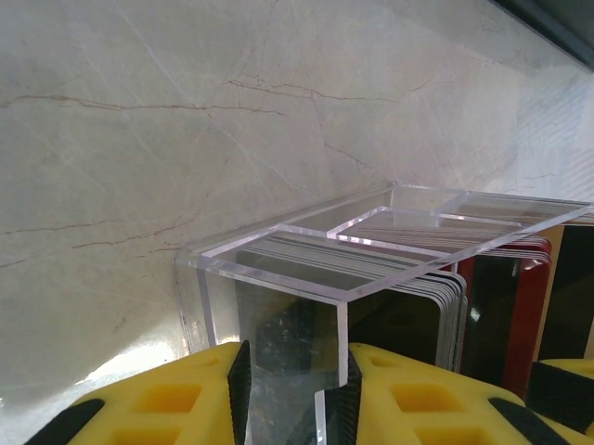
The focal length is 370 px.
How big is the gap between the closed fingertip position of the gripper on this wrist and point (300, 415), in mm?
14

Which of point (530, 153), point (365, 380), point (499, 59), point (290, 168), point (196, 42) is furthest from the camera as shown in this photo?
point (530, 153)

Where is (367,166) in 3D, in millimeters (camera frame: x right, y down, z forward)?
(29, -22, 139)

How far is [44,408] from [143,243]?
45mm

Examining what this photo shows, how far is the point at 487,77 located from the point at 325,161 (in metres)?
0.115

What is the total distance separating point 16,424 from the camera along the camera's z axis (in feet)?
0.274

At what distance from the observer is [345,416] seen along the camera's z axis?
0.277 ft

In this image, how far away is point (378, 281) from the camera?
0.080 metres

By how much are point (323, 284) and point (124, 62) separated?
2.61 inches

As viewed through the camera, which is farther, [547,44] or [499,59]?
[547,44]

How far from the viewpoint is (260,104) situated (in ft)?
0.342

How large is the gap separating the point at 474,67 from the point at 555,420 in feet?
0.482

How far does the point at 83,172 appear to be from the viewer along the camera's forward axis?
80 millimetres

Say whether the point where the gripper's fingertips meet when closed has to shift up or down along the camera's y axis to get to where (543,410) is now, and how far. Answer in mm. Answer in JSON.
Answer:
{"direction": "down", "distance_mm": 22}

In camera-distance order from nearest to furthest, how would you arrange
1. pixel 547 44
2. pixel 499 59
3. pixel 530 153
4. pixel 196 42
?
pixel 196 42, pixel 499 59, pixel 547 44, pixel 530 153

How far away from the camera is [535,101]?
0.222 m

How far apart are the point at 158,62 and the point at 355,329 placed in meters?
0.079

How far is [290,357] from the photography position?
88mm

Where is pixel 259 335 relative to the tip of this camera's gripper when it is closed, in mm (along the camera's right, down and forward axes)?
(-9, -7, 0)

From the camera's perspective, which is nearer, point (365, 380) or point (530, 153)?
point (365, 380)

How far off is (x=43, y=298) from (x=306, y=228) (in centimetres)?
7.1

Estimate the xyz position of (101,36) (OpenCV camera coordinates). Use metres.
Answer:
(-0.040, -0.040, 0.076)

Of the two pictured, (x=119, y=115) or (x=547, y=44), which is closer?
(x=119, y=115)

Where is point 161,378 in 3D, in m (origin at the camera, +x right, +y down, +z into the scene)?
(-0.025, 0.030, 0.069)

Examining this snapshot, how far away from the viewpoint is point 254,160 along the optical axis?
107 millimetres

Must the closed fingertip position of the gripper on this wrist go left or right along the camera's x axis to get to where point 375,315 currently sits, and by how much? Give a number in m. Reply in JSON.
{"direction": "right", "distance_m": 0.019}

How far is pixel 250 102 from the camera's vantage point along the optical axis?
10.2 centimetres
